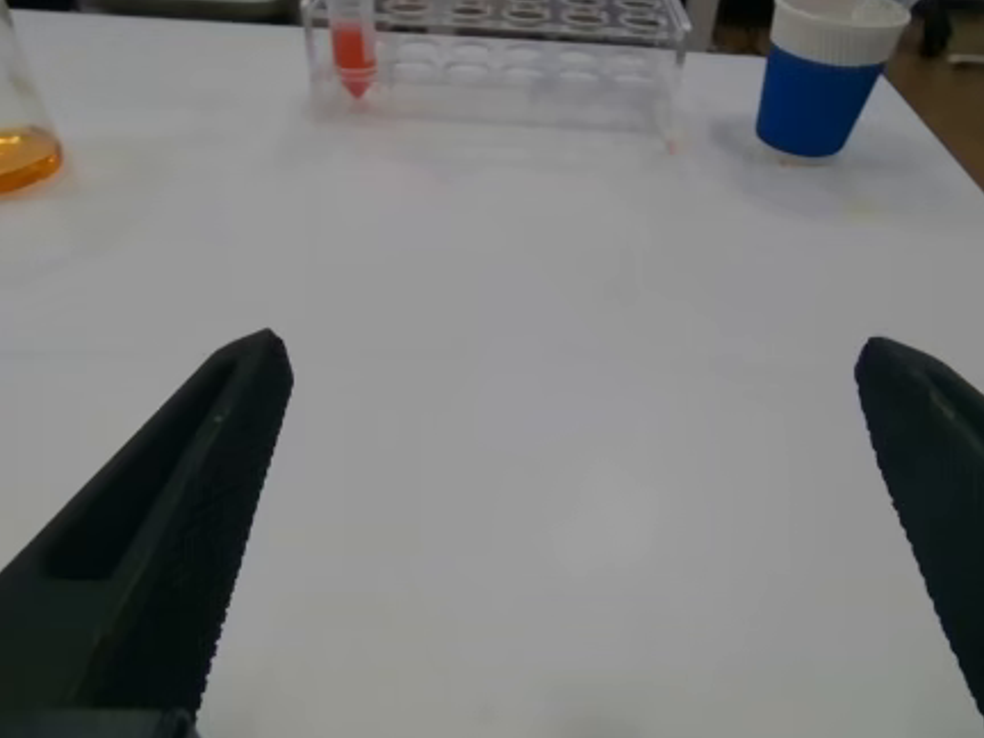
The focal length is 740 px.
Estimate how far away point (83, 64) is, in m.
0.548
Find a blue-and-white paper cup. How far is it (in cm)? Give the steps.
Pixel: (839, 26)
Edges: (765, 64), (876, 81)
Size in pixels = √((876 - 765)² + (81 - 64)²) = 112 px
Actual size ≈ 6.6 cm
Distance = focal length · actual size / size in pixels = 740 · 6.6 / 112 = 43.6 cm
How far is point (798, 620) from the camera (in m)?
0.252
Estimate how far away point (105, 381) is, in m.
0.315
